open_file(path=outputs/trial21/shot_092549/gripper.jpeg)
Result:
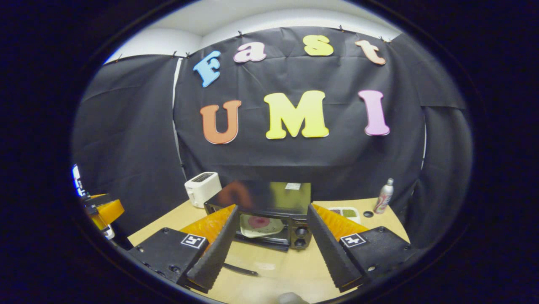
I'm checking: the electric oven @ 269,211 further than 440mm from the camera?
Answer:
No
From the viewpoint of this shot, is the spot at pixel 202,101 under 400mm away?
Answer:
No
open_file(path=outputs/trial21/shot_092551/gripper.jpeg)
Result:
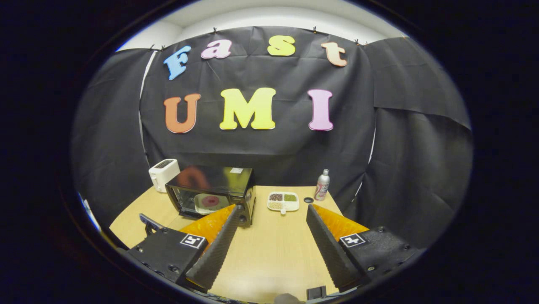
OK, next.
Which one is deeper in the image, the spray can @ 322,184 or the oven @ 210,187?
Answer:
spray can
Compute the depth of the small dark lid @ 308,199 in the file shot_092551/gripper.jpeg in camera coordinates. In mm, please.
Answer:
685
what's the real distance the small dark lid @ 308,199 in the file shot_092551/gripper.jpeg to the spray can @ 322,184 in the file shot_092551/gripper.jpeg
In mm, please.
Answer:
128
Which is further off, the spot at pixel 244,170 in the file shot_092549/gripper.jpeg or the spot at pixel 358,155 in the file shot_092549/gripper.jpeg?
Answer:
spot at pixel 244,170 in the file shot_092549/gripper.jpeg
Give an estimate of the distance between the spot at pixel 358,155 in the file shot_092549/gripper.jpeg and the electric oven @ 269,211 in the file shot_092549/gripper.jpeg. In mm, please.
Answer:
597
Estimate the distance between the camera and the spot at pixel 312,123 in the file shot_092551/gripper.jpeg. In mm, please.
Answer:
780
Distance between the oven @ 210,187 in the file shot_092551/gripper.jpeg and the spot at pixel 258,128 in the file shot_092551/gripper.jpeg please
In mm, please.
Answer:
511
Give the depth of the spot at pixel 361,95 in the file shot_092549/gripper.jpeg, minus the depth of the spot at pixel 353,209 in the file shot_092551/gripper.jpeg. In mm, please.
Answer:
-344
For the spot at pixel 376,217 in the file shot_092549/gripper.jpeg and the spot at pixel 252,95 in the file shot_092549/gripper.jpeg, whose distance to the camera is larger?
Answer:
spot at pixel 252,95 in the file shot_092549/gripper.jpeg
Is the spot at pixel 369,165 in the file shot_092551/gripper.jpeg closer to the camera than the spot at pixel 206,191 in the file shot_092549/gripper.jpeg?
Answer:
No
